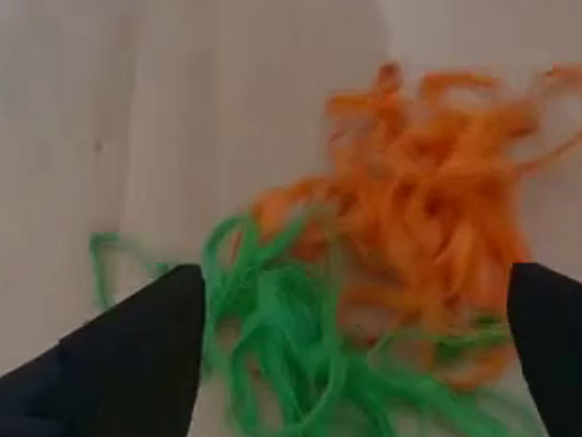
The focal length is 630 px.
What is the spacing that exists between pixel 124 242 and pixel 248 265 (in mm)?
63

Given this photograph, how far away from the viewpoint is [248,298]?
9.08 inches

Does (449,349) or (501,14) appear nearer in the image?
(449,349)

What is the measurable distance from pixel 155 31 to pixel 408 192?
18.5 centimetres

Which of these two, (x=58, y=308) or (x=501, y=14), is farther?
(x=501, y=14)

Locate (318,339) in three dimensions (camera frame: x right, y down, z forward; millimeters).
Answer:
(9, 41, 216)

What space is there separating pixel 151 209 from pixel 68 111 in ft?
0.275

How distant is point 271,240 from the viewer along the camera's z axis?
243mm

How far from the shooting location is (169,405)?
0.280 feet

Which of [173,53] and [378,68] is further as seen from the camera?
[173,53]

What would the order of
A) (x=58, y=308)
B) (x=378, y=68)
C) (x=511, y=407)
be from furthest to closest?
(x=378, y=68), (x=58, y=308), (x=511, y=407)

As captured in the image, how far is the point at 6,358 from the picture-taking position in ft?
0.820

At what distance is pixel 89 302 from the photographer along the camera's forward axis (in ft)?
0.845

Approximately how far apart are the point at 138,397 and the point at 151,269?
0.629 ft

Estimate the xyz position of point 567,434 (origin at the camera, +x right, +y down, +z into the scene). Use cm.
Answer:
(3.9, 3.0, 8.8)

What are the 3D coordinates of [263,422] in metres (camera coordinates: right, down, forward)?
(-0.009, 0.068, 0.215)

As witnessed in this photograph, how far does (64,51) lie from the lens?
346mm

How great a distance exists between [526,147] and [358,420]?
0.448 feet

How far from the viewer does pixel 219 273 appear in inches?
9.63

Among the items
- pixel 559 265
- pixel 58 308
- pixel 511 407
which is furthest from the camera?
pixel 58 308

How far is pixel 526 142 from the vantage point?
267mm

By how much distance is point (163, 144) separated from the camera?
0.976ft

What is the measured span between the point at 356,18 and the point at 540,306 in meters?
0.261
